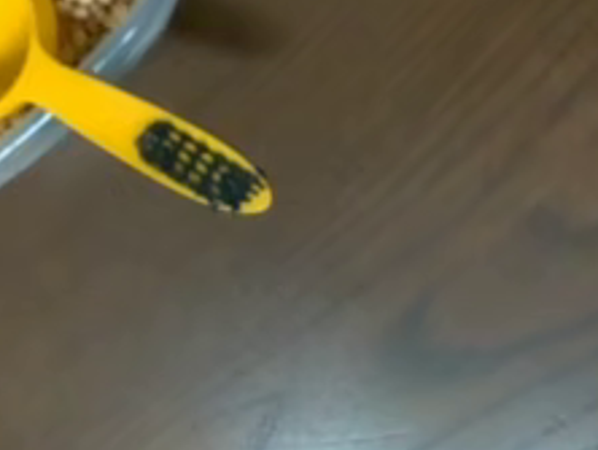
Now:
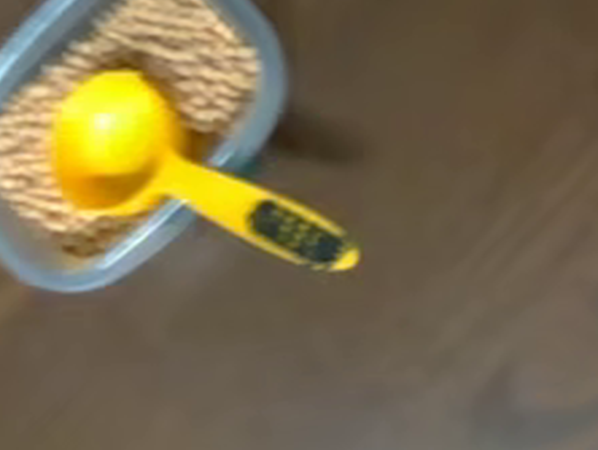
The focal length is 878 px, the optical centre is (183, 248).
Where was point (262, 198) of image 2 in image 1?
[155, 116]
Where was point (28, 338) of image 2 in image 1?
out of view
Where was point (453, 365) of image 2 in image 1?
[364, 294]
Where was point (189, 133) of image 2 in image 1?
[61, 19]
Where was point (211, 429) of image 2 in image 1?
[89, 358]
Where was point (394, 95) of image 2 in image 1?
out of view
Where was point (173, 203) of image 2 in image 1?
[41, 114]
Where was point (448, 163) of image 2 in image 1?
[373, 60]
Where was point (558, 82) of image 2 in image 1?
out of view
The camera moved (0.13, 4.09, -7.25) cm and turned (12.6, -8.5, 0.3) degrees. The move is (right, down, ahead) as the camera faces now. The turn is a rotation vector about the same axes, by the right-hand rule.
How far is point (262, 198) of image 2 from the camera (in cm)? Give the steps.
Match in image 1: (155, 116)
Lens distortion: small
Corrected for the turn = (155, 116) rotated by (-12.6, 8.5, -0.3) degrees = (286, 310)
Shift in y = 310 - 198 = 112 px
Pixels from centre = 310 - 248 = 62 px
Depth = (focal length * move down - pixels from centre * move ahead) / shift = (878 * 4.09 - 62 * (-7.25)) / 112 = (3591.02 - (-449.5)) / 112 = 4040.52 / 112 = 36.1 cm
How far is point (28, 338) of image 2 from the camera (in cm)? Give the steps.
Match in image 1: out of view, so can't triangulate
Estimated depth ≈ 48.1 cm
